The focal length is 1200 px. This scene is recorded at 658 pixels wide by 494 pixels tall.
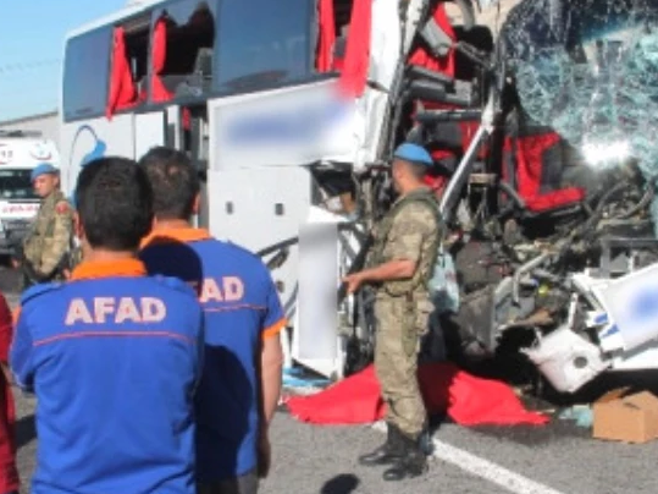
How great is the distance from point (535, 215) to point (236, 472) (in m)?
5.25

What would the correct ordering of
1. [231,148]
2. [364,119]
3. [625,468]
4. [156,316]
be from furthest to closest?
[231,148]
[364,119]
[625,468]
[156,316]

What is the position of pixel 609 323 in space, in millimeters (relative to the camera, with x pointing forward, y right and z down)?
(7657, 1796, 490)

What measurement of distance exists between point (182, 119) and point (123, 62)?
237cm

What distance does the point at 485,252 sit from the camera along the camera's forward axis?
864cm

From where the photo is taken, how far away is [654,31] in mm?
8229

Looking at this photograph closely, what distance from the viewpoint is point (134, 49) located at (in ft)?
44.4

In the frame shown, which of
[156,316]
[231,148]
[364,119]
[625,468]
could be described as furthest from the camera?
[231,148]

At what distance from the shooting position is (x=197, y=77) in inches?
449

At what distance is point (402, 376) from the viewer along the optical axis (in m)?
6.99

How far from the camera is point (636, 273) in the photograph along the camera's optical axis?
25.2 feet

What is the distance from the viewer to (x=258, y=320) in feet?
12.4

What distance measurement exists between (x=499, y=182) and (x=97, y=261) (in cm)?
598

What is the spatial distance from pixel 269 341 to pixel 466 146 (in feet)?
16.5

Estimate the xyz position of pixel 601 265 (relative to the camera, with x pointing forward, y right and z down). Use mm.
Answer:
(7988, 1813, 128)

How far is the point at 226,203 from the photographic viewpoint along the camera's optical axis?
10.1 metres

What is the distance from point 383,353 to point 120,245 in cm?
402

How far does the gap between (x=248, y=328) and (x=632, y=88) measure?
204 inches

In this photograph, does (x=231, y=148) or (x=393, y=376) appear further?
(x=231, y=148)

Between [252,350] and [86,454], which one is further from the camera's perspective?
[252,350]

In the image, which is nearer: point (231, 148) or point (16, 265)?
point (231, 148)

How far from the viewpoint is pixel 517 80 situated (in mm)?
8245

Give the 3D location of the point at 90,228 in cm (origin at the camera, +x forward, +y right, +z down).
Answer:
(314, -63, -5)
